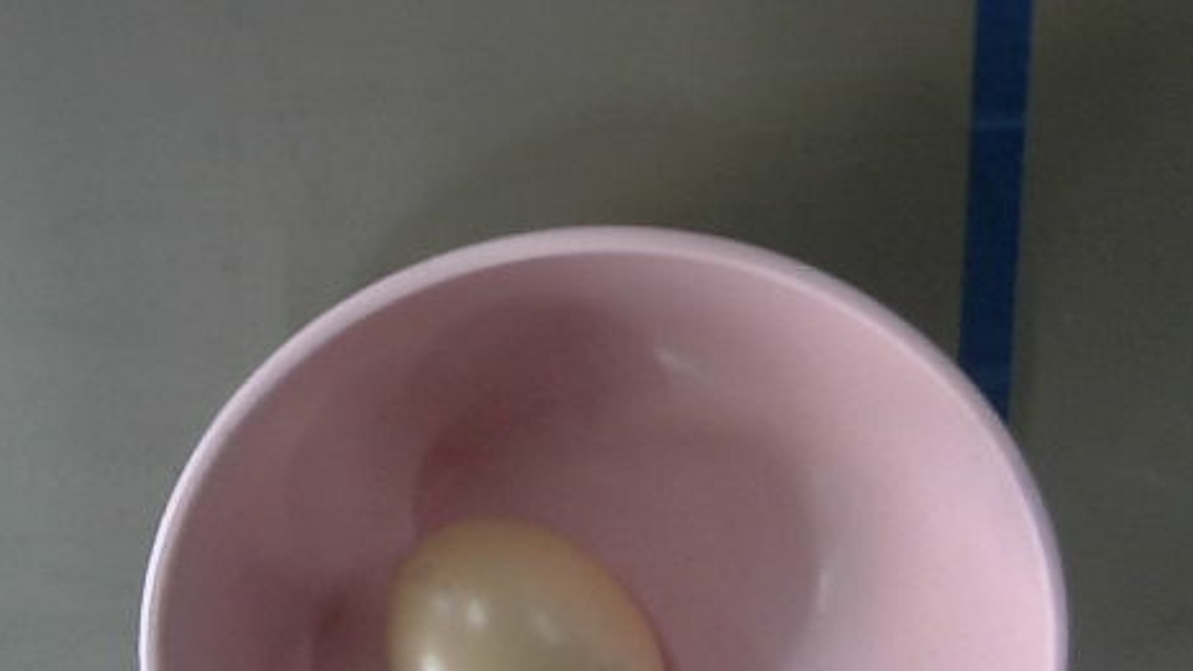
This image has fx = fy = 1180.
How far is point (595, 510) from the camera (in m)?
0.215
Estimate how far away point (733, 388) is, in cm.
19.9
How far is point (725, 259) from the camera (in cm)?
15.4
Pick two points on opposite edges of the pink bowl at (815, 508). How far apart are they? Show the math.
Physical size ≈ 13.0 cm
Edge pixels: (147, 592), (1061, 592)
Size in the image = 1061 − 147 = 914 px
